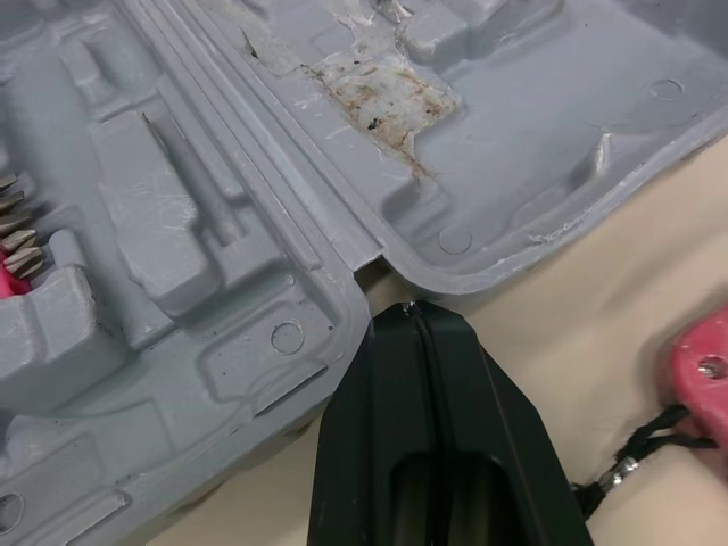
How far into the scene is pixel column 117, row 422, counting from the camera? approx. 0.103m
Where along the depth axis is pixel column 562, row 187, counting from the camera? approx. 0.113m
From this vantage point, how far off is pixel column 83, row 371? approx. 0.101m
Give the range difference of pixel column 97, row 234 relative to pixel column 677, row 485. approx. 0.031m
